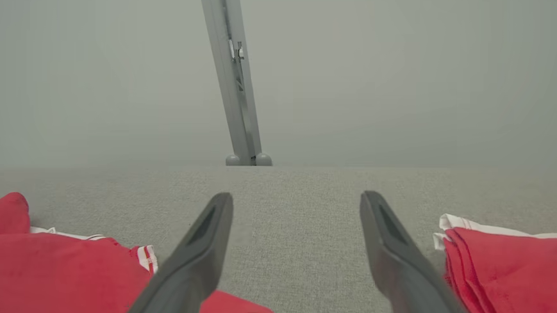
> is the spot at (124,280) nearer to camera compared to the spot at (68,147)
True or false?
True.
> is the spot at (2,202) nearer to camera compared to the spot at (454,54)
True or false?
True.
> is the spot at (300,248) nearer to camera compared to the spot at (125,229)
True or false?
True.
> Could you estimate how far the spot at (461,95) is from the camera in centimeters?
63 centimeters.
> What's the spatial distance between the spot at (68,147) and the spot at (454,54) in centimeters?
99 centimeters.
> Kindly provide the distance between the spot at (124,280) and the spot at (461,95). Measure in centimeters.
66 centimeters.
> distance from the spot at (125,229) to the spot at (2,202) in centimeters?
14 centimeters.
